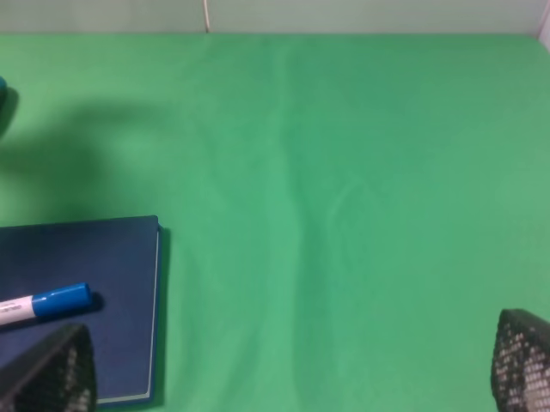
### Point to a notebook. Format: JSON
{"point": [104, 275]}

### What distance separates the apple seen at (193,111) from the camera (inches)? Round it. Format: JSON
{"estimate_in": null}

